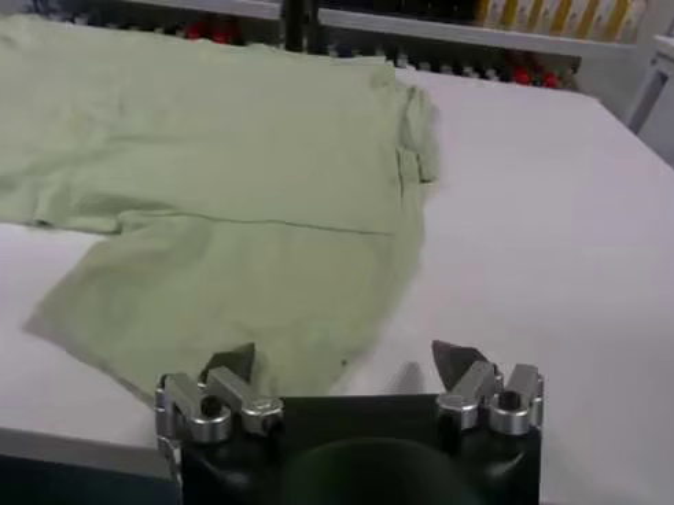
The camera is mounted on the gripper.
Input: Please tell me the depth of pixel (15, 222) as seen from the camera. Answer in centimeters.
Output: 34.8 centimeters
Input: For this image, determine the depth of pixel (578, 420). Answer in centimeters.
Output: 28.0 centimeters
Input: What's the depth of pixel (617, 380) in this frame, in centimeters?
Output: 30.4 centimeters
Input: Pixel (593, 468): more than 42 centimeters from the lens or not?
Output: No
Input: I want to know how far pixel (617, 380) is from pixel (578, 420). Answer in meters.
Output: 0.049 meters
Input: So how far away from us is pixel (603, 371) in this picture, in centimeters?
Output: 30.9 centimeters
